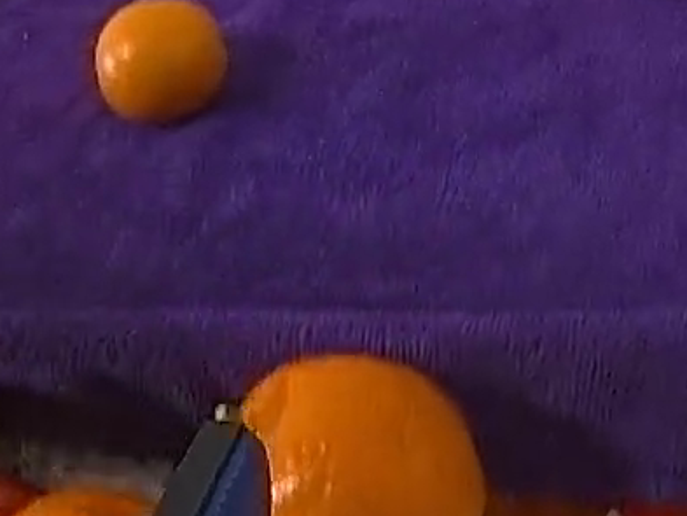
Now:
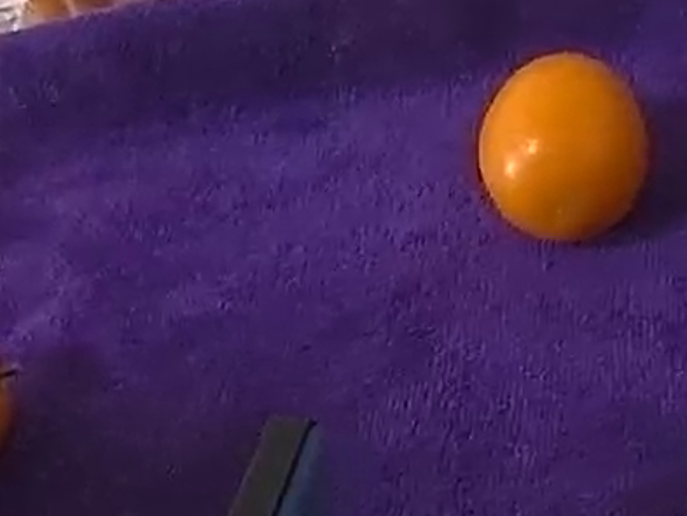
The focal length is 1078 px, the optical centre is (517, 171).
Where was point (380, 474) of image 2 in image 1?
[525, 112]
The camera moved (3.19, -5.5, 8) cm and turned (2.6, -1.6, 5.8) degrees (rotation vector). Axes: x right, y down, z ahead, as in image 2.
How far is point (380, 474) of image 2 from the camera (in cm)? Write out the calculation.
In image 1: (525, 112)
Lens distortion: too large to triangulate
Estimated depth ≈ 17.9 cm
